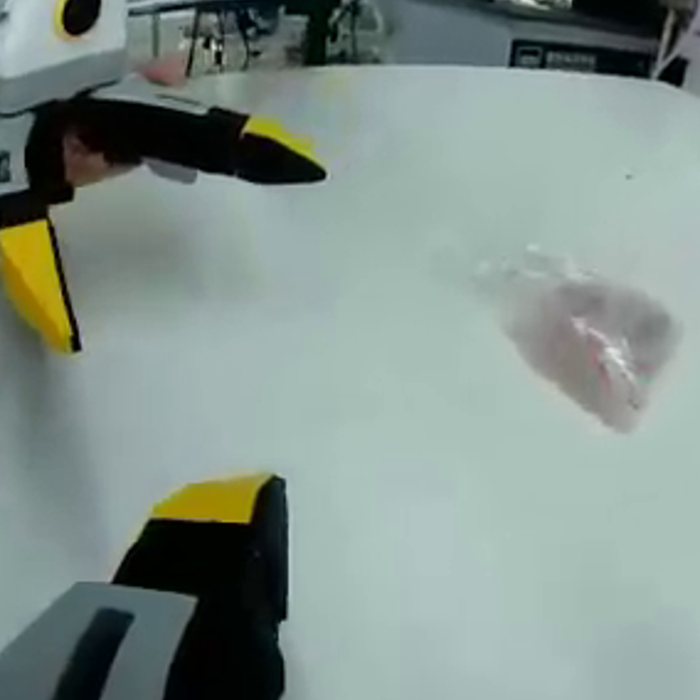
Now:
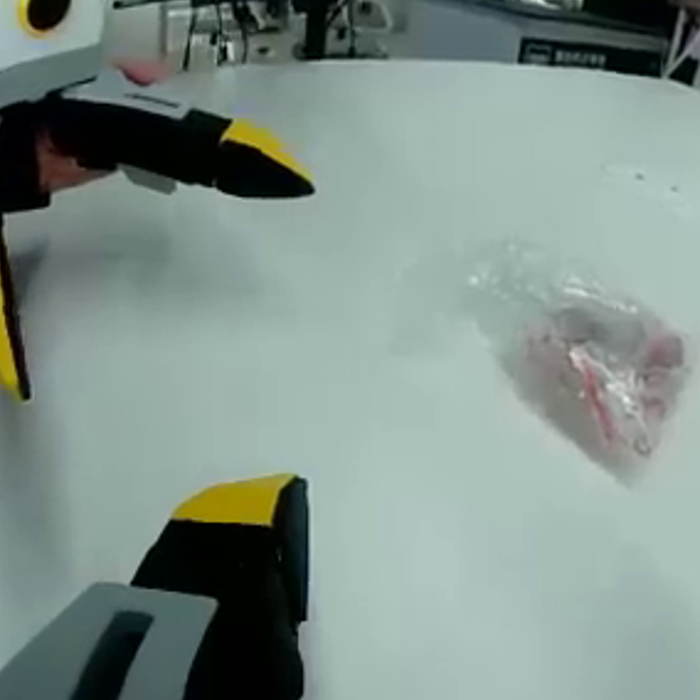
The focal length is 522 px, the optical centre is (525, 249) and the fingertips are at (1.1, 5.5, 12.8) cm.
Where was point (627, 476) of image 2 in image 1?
[619, 456]
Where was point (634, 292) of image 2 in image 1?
[628, 285]
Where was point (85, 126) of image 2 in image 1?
[111, 124]
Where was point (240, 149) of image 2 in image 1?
[259, 140]
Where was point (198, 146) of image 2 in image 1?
[220, 139]
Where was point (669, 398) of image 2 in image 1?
[657, 379]
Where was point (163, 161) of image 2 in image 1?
[188, 153]
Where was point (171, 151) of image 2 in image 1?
[195, 144]
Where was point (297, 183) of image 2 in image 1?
[313, 170]
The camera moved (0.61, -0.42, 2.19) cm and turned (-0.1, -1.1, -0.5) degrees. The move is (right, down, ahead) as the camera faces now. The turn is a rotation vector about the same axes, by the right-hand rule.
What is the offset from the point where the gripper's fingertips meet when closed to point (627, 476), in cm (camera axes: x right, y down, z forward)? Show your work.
Same point in image 1: (619, 456)
Lens distortion: too large to triangulate
Depth ~ 17.6 cm
Right of the camera ~ 3.7 cm
Down from the camera ~ 8.3 cm
From the fingertips = (right, down, depth) - fingertips = (3.7, 8.3, 17.6) - (1.1, 5.5, 12.8) = (2.6, 2.8, 4.8) cm
Between the fingers? no
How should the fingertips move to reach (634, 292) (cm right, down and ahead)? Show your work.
Same point in image 1: (628, 285)
Lens distortion: too large to triangulate
Depth ~ 29.1 cm
Right of the camera = (x - centre x) * depth / focal length = (634 - 525) * 29.1 / 522 = 6.1 cm
Down from the camera = (y - centre y) * depth / focal length = (292 - 249) * 29.1 / 522 = 2.4 cm
From the fingertips = (right, down, depth) - fingertips = (6.1, 2.4, 29.1) - (1.1, 5.5, 12.8) = (5.0, -3.1, 16.3) cm
Between the fingers? no
